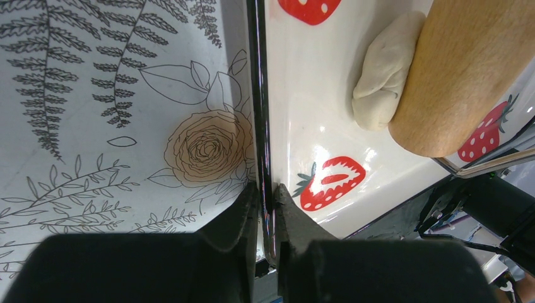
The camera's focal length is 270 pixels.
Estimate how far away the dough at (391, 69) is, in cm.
12.6
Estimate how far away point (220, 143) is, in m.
0.123
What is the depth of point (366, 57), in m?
0.133
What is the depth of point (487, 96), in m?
0.115
